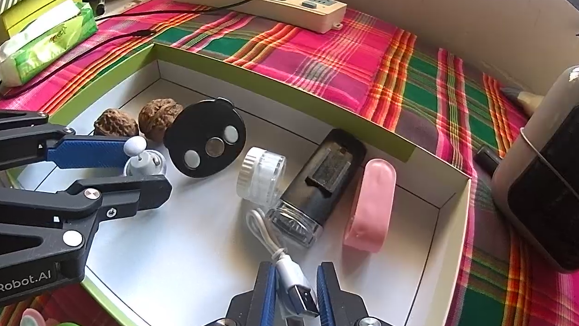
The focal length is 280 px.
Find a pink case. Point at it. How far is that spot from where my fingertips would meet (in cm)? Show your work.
Where the fingertips would meet: at (295, 277), depth ≈ 12.9 cm
Pink case: at (368, 224), depth ≈ 12.7 cm
Forward = object depth - fingertip depth = 12.7 - 12.9 = -0.2 cm
Right of the fingertips ≈ 3.3 cm
Down from the fingertips ≈ -2.5 cm
Distance = √(forward² + right² + down²) = √((-0.2)² + 3.3² + (-2.5)²) = 4.1 cm
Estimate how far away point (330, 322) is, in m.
0.081
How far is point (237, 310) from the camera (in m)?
0.089
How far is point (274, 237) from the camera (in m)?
0.130
